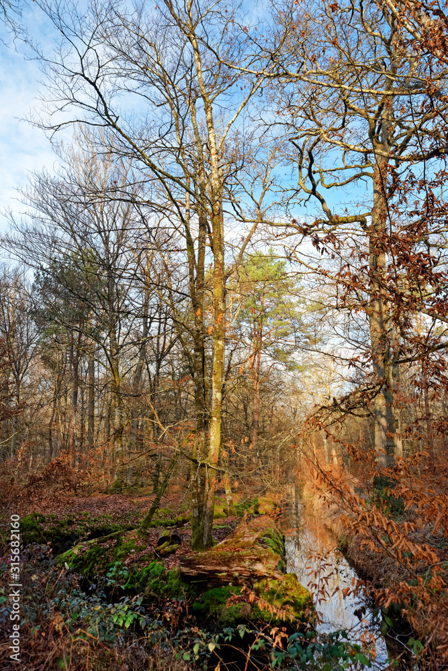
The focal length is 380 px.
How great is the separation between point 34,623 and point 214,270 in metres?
5.93

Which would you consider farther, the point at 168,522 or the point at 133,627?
the point at 168,522

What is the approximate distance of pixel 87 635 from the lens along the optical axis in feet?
12.1

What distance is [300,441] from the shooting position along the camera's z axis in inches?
200

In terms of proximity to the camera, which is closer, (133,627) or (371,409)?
(133,627)

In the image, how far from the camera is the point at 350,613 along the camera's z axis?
24.5 feet

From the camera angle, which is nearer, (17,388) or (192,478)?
(192,478)

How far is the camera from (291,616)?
16.0 ft

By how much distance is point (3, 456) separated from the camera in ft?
67.1

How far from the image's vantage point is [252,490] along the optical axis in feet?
48.8

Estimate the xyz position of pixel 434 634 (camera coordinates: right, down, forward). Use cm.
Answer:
(189, 268, 338)

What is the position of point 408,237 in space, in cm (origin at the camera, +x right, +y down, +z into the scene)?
(166, -89, 341)

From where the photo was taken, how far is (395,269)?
359cm

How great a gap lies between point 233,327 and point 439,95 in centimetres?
569

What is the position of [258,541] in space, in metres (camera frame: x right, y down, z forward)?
(0.76, 4.49, 8.23)

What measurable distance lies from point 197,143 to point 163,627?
8.31 meters

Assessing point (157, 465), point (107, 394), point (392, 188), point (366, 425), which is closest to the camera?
point (392, 188)

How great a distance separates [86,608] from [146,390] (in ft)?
32.3

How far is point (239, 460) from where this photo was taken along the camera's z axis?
33.3 feet

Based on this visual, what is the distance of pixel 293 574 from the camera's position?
20.6 feet

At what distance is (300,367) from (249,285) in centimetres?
1120

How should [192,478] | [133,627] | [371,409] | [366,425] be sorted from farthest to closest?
1. [366,425]
2. [371,409]
3. [192,478]
4. [133,627]

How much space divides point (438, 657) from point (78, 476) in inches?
339
